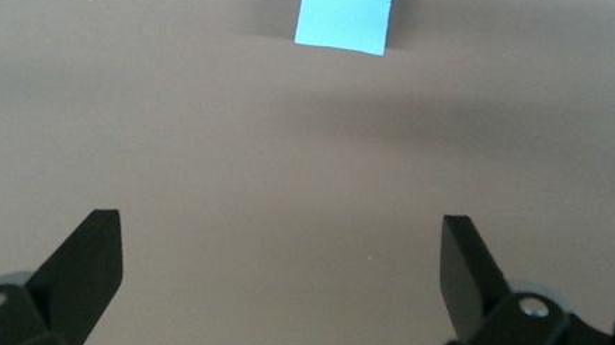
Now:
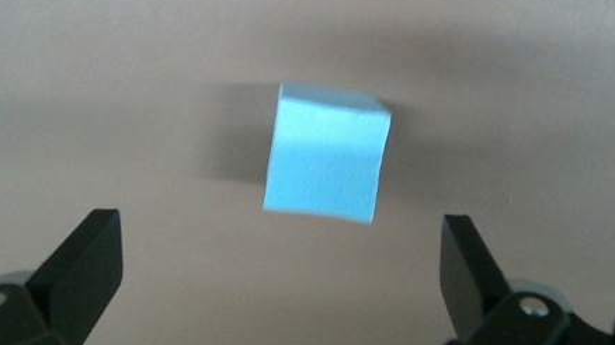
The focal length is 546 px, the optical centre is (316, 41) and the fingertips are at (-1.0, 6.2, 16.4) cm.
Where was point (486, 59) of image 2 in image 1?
out of view
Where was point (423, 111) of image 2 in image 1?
out of view
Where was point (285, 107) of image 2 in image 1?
out of view
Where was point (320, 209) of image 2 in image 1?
[339, 45]
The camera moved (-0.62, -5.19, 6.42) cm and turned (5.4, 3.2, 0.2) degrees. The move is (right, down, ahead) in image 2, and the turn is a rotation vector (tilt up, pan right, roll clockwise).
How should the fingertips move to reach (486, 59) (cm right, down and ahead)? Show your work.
In image 1: out of view, so can't triangulate
Depth ~ 34.2 cm
Right of the camera = (x - centre x) * depth / focal length = (486 - 316) * 34.2 / 546 = 10.6 cm
Down from the camera = (y - centre y) * depth / focal length = (59 - 41) * 34.2 / 546 = 1.1 cm
Offset = (right, down, depth) - fingertips = (10.6, 1.1, 34.2) - (-1.0, 6.2, 16.4) = (11.6, -5.1, 17.8) cm
Between the fingers? no
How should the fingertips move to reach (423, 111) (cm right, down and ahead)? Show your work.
In image 1: out of view, so can't triangulate
Depth ~ 34.2 cm
Right of the camera = (x - centre x) * depth / focal length = (423 - 316) * 34.2 / 546 = 6.7 cm
Down from the camera = (y - centre y) * depth / focal length = (111 - 41) * 34.2 / 546 = 4.4 cm
Offset = (right, down, depth) - fingertips = (6.7, 4.4, 34.2) - (-1.0, 6.2, 16.4) = (7.7, -1.8, 17.8) cm
Between the fingers? no
